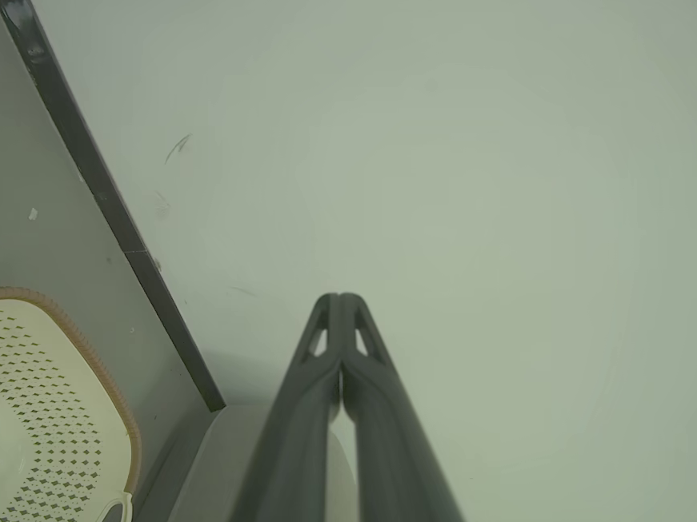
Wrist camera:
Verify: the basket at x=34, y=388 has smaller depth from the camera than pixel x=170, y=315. Yes
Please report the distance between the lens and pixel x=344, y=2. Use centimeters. ~43.4 cm
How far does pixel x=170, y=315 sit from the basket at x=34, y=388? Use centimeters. ~31.7 cm
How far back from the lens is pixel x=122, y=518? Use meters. ~0.425 m
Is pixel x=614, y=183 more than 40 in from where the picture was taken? No
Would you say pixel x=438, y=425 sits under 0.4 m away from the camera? No
